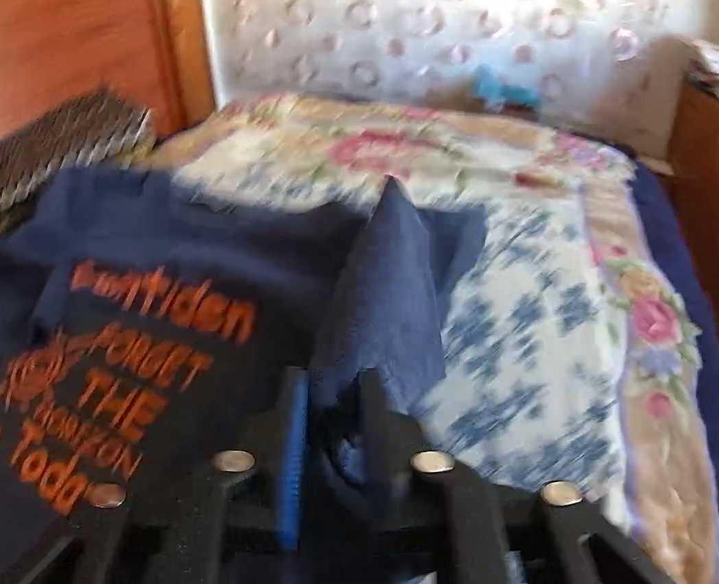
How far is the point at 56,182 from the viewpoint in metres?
0.331

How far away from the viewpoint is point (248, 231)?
321mm

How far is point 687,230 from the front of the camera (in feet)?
4.124

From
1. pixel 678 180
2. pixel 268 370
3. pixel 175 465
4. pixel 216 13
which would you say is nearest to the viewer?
pixel 175 465

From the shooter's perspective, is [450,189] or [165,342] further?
[450,189]

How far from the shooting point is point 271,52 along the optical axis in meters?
2.002

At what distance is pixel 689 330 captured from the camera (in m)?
0.554

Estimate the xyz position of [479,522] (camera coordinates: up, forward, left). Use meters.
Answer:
(-0.035, 0.056, -0.018)

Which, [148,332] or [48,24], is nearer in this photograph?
[148,332]

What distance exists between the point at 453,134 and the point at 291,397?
1.171 metres

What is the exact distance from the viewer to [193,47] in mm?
1950

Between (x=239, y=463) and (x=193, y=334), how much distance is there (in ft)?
0.622

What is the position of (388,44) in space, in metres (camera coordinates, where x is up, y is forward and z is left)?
(1.190, 1.809, -0.157)

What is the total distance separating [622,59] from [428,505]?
6.941 feet

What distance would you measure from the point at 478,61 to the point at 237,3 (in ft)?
4.280

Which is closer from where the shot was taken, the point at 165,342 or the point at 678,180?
the point at 165,342

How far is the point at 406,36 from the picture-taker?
5.767ft

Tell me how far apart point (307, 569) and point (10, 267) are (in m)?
0.346

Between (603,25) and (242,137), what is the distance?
1.626m

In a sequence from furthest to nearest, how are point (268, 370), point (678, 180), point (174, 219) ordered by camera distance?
point (678, 180) > point (174, 219) > point (268, 370)

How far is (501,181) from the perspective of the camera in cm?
92.8

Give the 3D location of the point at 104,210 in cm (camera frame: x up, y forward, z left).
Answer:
(7.5, 34.1, 23.6)

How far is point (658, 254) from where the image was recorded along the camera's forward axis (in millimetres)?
722
